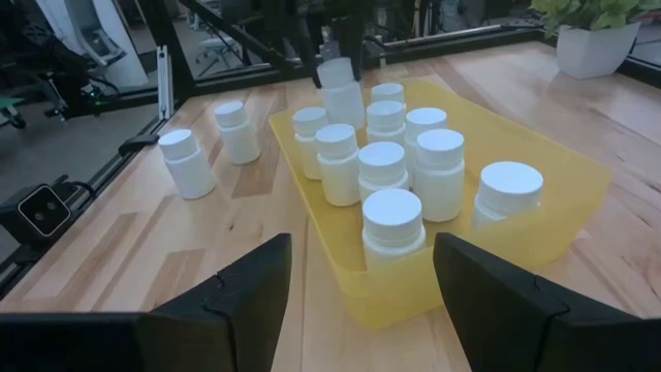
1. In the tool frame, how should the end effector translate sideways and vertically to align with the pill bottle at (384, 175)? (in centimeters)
The gripper should go 2.8 cm to the right and 2.3 cm down.
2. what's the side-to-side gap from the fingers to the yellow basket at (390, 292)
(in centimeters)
It's 2.3 cm to the right.
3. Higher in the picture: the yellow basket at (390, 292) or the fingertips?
In the picture, the fingertips appear higher than the yellow basket at (390, 292).
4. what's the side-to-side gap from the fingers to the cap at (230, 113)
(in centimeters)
It's 13.1 cm to the left.
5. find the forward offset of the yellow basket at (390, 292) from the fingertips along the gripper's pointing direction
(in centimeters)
Roughly 6.4 cm ahead of the tips.
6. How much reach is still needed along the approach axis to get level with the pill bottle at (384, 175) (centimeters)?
Roughly 14.1 cm ahead of the tips.
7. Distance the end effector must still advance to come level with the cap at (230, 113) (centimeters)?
Something like 30.2 cm.
